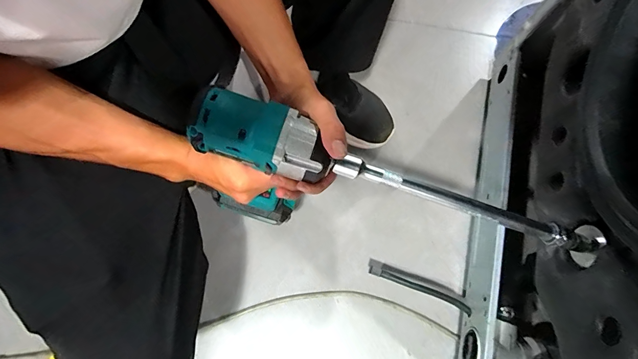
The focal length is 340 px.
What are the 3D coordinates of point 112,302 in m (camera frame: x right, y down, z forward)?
(-0.193, 0.115, 0.320)

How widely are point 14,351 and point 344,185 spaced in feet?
1.94

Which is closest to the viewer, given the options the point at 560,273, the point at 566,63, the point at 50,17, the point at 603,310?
the point at 50,17

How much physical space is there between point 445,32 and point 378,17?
1.117 feet

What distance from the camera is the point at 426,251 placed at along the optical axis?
591mm

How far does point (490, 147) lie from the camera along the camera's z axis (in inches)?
23.47

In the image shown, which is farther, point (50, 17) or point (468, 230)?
point (468, 230)

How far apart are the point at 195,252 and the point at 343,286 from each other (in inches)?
10.49

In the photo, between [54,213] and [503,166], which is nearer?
[54,213]

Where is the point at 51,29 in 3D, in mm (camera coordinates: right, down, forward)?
(-198, -111, 253)

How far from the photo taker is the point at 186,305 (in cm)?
37.2

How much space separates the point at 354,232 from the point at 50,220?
0.43 metres

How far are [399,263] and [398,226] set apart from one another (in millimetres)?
64

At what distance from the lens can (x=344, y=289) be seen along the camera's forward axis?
0.57 m

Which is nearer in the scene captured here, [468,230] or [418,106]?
[468,230]

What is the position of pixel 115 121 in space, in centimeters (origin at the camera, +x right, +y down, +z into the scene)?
(-19.9, -5.6, 33.4)

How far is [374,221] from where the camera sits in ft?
2.00

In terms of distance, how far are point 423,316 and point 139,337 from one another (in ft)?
1.38

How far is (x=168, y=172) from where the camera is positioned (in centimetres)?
36.6

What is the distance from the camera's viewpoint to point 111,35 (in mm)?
307

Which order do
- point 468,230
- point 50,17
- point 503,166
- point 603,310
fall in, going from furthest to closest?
1. point 468,230
2. point 503,166
3. point 603,310
4. point 50,17

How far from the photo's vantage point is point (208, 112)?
0.28 m

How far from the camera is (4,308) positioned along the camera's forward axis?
561 mm
